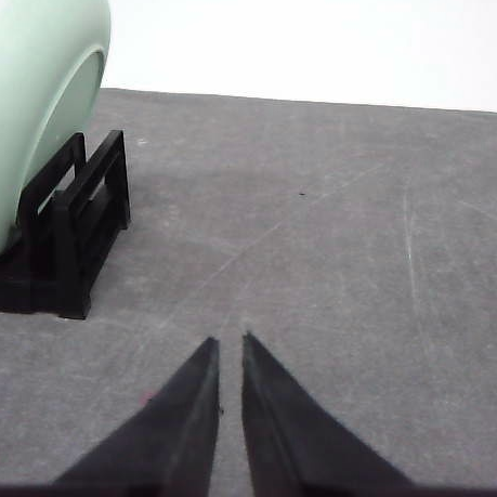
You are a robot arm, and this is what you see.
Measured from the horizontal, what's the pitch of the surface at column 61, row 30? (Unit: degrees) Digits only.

82

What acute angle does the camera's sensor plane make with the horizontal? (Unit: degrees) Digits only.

56

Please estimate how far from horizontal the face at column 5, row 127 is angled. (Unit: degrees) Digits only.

88

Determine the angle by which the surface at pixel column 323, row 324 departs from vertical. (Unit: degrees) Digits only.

90

